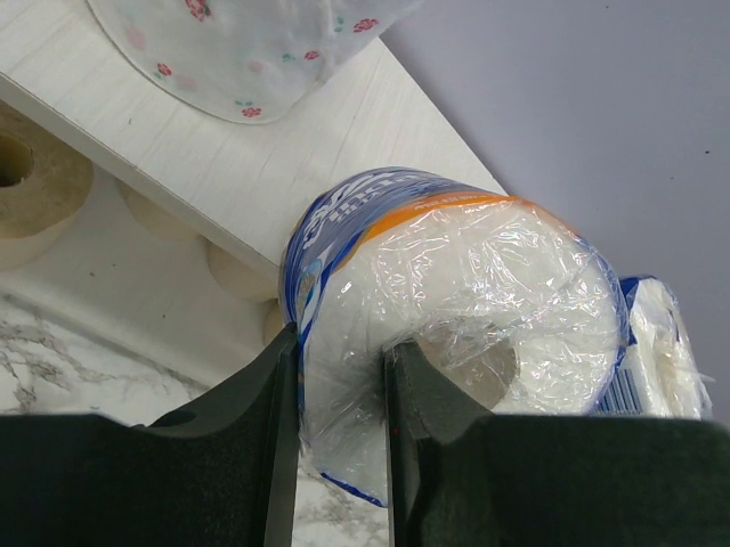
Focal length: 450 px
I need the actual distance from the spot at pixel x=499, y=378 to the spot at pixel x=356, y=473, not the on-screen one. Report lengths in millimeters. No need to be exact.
51
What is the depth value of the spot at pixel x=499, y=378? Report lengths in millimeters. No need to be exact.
132
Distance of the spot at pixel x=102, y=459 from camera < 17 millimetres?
no
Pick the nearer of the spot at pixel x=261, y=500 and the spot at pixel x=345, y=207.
spot at pixel x=261, y=500
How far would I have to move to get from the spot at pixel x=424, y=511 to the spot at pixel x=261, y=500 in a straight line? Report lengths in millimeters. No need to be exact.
28
